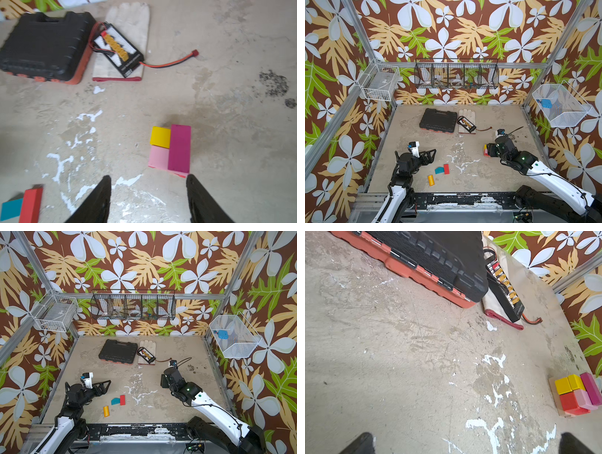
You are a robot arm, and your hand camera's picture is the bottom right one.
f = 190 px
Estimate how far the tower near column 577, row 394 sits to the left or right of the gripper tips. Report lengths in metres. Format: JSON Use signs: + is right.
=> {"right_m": 0.22}
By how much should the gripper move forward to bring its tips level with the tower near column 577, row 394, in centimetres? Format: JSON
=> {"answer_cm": 22}
